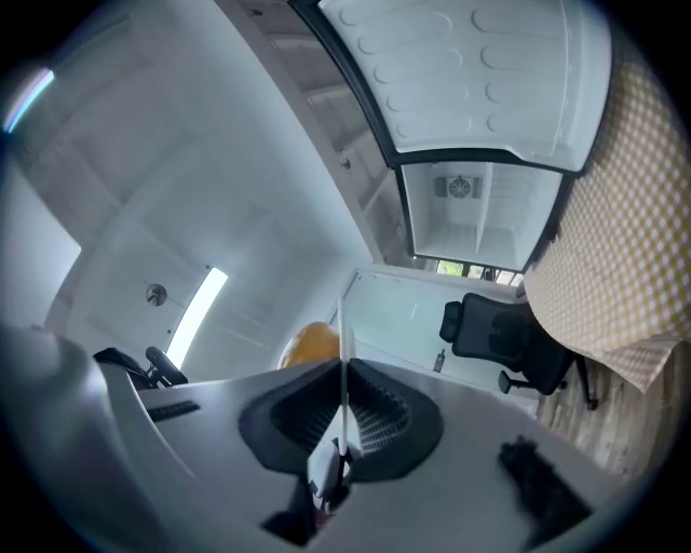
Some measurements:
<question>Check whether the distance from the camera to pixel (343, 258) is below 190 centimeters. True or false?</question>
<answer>False</answer>
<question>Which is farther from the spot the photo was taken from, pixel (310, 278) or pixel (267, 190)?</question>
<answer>pixel (310, 278)</answer>
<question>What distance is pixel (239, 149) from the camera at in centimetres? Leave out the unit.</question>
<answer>148</answer>
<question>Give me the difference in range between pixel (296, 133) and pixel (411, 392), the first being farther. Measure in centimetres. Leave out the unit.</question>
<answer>106</answer>
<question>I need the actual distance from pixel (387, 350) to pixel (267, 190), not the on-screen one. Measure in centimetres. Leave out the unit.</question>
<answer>253</answer>
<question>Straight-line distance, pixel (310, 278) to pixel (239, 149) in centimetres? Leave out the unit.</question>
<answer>211</answer>
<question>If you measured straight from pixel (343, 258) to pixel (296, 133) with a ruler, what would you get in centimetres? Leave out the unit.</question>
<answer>180</answer>
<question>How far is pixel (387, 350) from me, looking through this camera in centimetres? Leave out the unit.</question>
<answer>159</answer>
